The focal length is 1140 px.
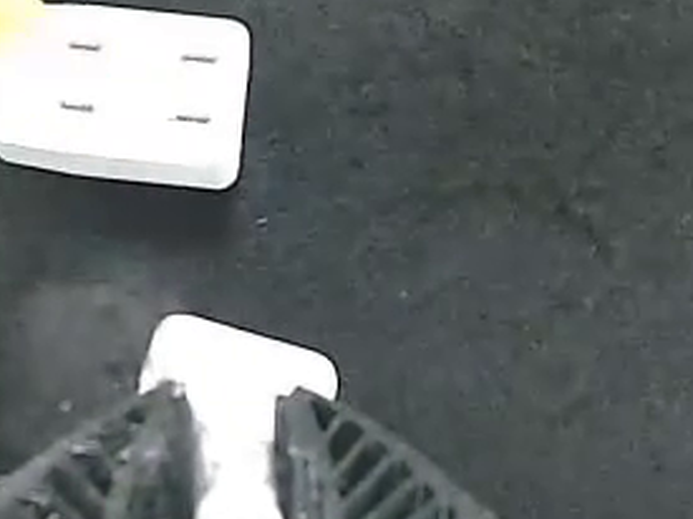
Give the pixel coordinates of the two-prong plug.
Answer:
(238, 361)

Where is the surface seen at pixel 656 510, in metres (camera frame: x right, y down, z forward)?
(0.063, 0.051, 0.237)

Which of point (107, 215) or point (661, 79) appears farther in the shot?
point (661, 79)

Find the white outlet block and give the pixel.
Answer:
(117, 96)

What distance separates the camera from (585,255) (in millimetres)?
243

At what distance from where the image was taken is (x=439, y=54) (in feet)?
0.800

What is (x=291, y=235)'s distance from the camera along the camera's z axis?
232 mm

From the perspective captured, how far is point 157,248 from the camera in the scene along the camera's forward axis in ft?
0.745

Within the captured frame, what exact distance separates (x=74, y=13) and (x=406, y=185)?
0.075 meters

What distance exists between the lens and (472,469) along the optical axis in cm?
23.1

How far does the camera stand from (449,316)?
0.773ft

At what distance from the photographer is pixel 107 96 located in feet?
0.685

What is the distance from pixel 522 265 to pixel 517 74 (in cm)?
4.1

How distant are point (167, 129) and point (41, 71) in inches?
1.00

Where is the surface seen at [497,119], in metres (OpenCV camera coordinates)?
(0.032, -0.030, 0.244)

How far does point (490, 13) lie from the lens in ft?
0.812

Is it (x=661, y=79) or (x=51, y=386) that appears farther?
(x=661, y=79)

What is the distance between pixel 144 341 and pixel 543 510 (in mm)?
87
